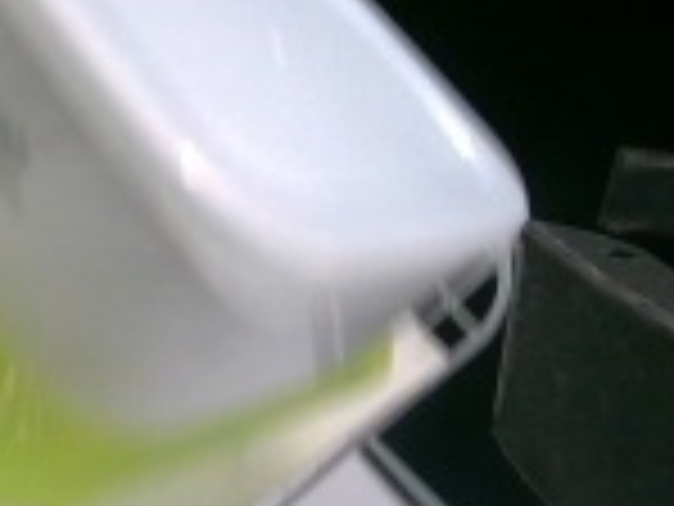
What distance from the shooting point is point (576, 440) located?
0.102 metres

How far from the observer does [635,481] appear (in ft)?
0.303

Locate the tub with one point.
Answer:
[196,142]

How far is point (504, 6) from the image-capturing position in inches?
44.14

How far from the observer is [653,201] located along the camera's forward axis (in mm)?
315

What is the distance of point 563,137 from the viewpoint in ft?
3.635

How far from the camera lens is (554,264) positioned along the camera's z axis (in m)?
0.108
